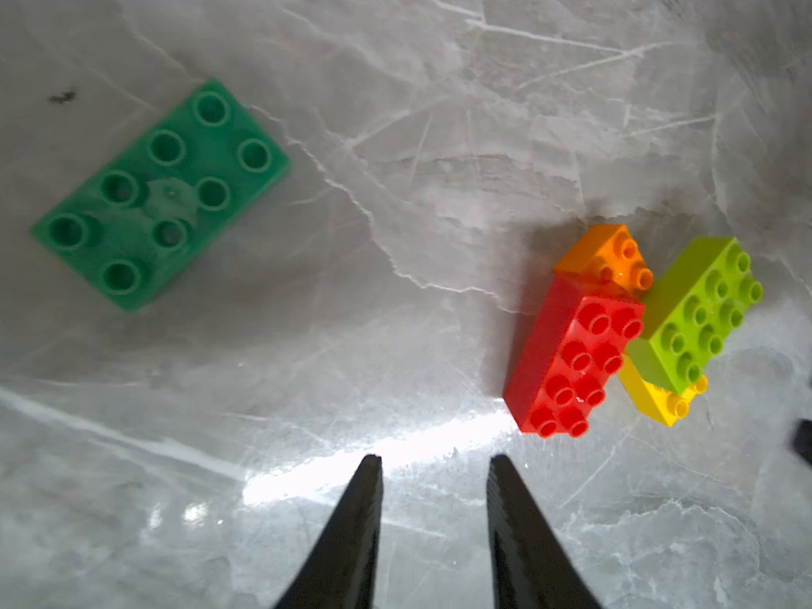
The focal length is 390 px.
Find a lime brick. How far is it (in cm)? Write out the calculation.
Position in the image: (697, 302)
Edge pixels: (641, 374), (742, 250)
Span in the image = sqrt((742 - 641)**2 + (374 - 250)**2) = 160 px
True span ~ 6.8 cm
Distance from the camera = focal length * true span / span in the image = 390 * 6.8 / 160 = 16.6 cm
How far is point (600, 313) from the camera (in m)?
0.147
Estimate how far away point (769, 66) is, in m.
0.230
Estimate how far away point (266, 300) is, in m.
0.142
